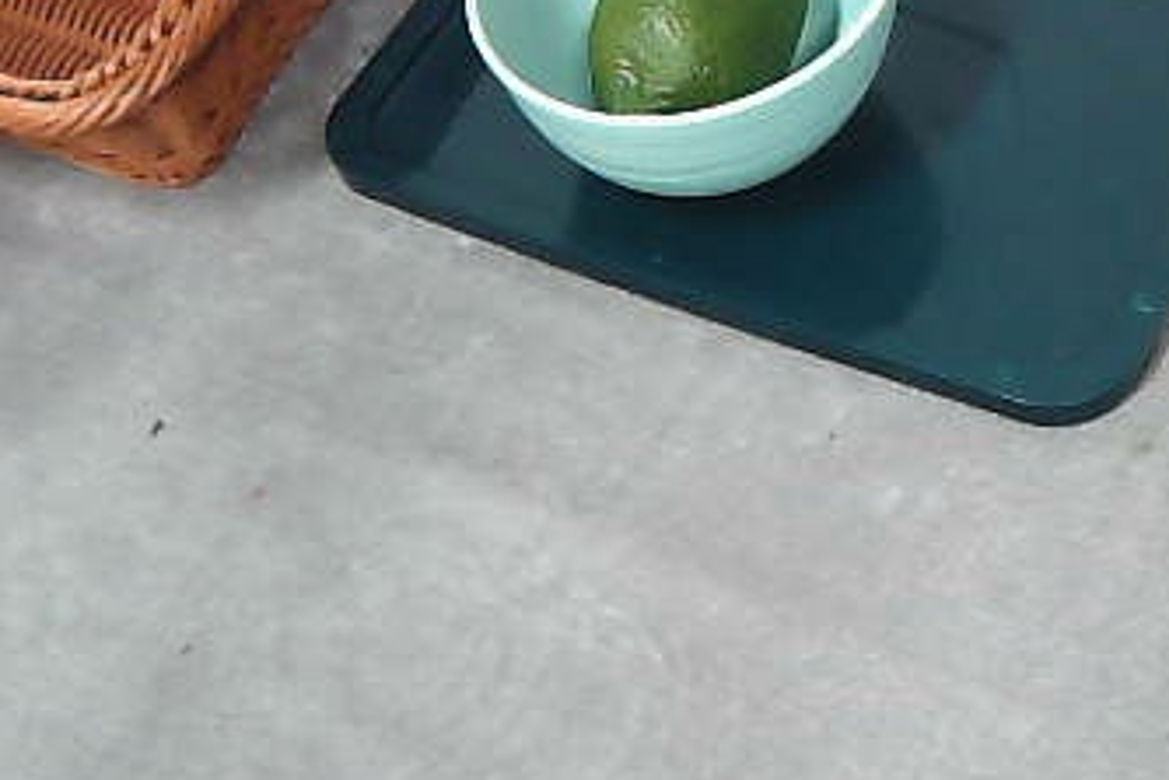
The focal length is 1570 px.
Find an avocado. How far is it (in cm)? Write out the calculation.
Location: (694, 1)
Endpoints: (596, 5), (810, 5)
Size in pixels = 810 − 596 = 214 px
Actual size ≈ 5.9 cm
Distance = focal length × actual size ÷ size in pixels = 1570 × 5.9 ÷ 214 = 43.3 cm
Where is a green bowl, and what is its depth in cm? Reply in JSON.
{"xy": [614, 117], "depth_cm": 40.3}
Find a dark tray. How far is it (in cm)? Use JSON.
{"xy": [1069, 169], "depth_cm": 44.7}
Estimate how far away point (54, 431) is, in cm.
46.4
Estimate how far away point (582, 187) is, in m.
0.473
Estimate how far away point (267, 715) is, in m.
0.408
